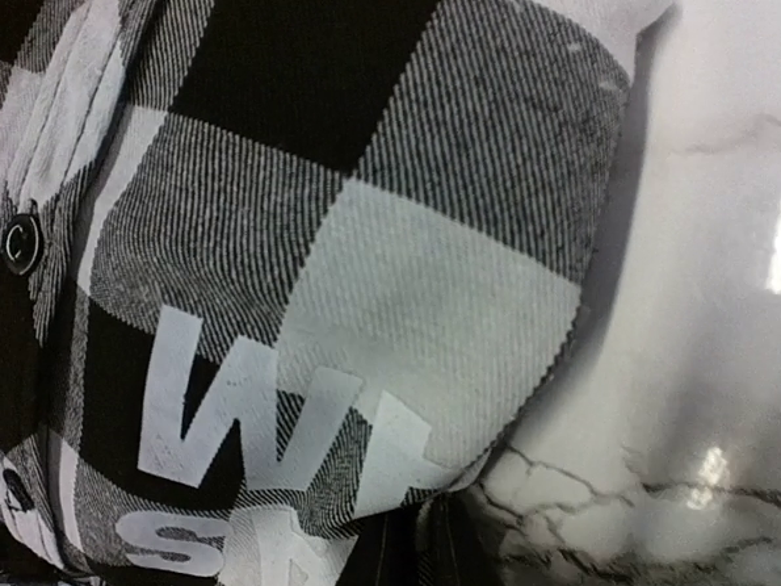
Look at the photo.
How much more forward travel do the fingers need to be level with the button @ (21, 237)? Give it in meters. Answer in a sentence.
The along-axis distance from the fingertips to the button @ (21, 237) works out to 0.010 m.
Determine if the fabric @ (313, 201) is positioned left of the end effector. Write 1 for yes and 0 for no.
1
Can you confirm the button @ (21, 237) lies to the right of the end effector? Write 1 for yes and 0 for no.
0
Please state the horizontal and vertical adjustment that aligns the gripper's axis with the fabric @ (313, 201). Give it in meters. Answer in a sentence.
Aligning the claw with the fabric @ (313, 201) in the end effector's frame takes 0.016 m left and 0.071 m up.
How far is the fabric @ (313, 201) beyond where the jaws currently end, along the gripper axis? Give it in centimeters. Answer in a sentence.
To be level with the fabric @ (313, 201), the gripper must still advance 0.7 cm.
